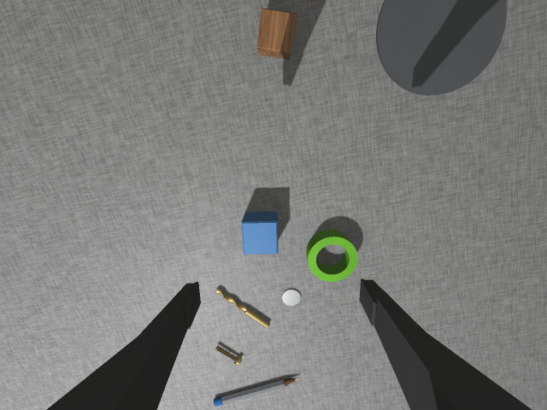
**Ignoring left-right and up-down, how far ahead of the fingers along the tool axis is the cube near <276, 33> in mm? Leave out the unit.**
106

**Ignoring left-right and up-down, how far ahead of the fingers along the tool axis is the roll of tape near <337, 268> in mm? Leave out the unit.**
125

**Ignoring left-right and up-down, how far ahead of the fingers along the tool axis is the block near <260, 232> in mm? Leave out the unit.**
104

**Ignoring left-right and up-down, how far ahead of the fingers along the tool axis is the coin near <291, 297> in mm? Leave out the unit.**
134

